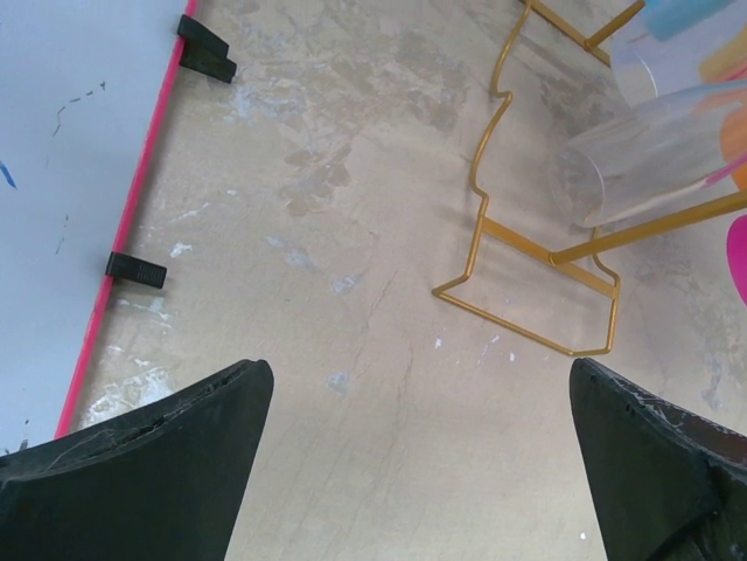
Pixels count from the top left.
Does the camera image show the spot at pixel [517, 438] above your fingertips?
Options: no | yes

no

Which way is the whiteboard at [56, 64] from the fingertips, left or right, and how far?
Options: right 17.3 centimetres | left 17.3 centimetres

left 17.3 centimetres

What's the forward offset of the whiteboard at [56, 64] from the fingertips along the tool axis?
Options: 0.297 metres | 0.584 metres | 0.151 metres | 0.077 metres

0.151 metres

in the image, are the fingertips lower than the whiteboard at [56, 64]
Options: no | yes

yes

